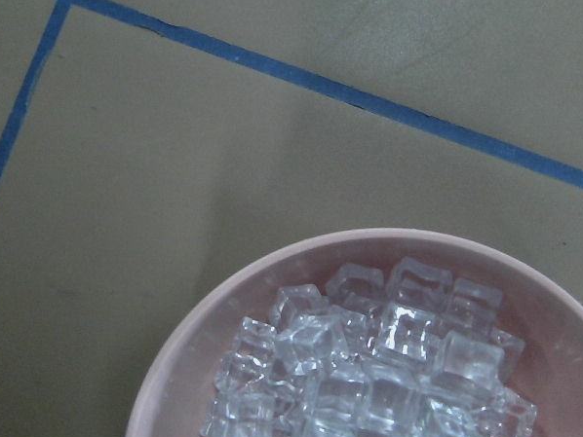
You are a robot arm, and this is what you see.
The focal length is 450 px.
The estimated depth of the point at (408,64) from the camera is 268 mm.
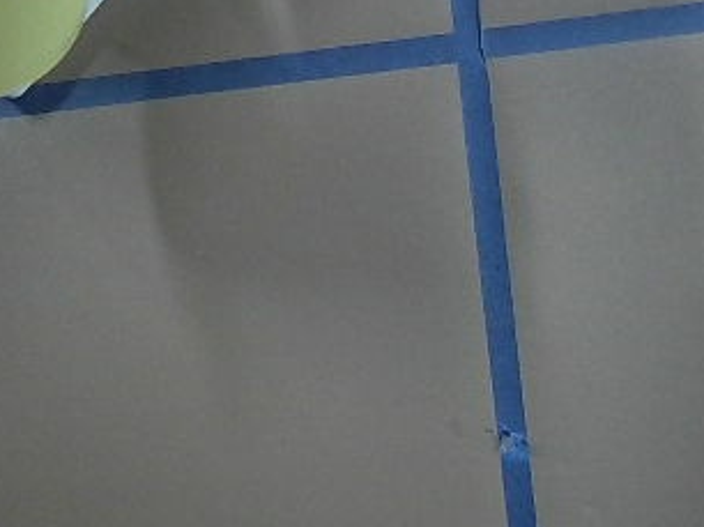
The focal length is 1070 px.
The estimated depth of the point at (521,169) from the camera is 358 mm.
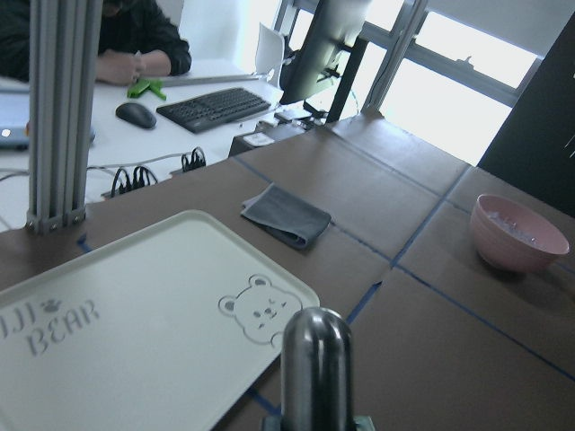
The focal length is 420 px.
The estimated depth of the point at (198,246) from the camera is 633 mm.
